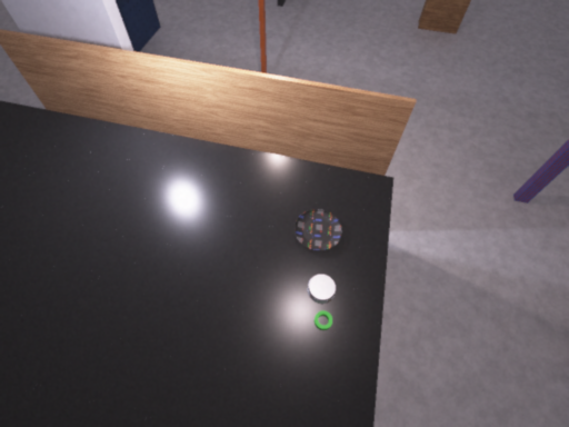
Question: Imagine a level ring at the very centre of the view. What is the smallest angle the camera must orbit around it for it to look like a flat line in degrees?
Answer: approx. 57 deg

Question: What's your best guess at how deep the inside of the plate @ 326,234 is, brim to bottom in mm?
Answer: approx. 14 mm

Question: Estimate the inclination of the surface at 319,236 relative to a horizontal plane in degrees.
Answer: approx. 0 deg

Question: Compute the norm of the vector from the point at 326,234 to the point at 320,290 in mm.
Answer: approx. 219 mm

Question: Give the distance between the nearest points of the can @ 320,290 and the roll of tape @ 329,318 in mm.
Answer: approx. 25 mm

